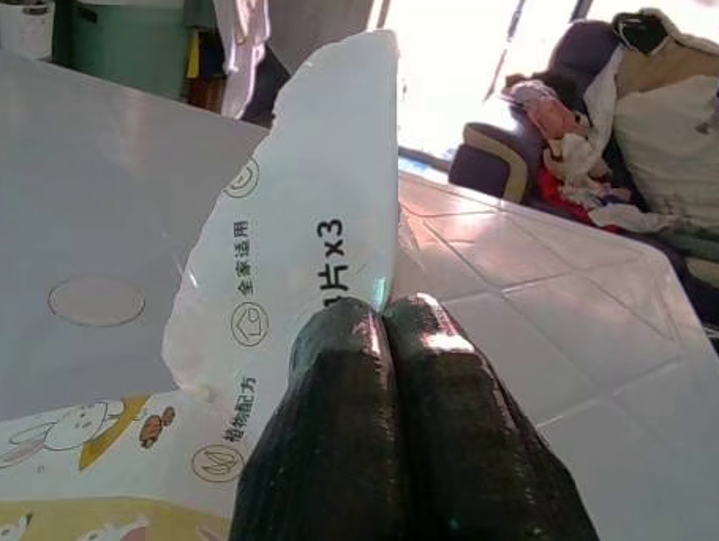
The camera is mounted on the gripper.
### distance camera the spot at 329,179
about 127 millimetres

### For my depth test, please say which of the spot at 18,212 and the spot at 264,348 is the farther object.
the spot at 18,212

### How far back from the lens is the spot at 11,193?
about 437 millimetres

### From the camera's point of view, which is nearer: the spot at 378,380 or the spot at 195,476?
the spot at 378,380

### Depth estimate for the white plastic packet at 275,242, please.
about 132 millimetres

